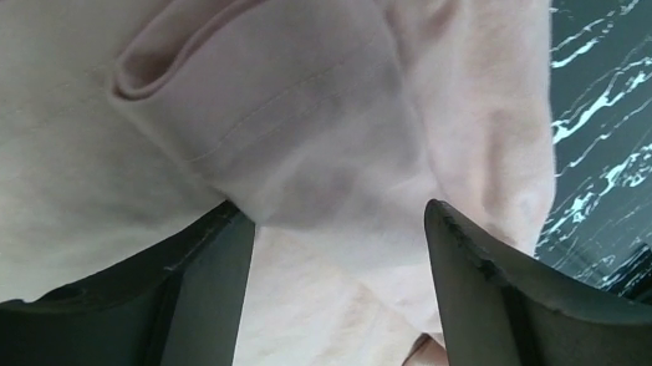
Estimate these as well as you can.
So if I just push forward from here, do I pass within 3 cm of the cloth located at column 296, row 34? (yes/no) no
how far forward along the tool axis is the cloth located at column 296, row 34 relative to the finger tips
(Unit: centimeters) It's 0.5 cm.
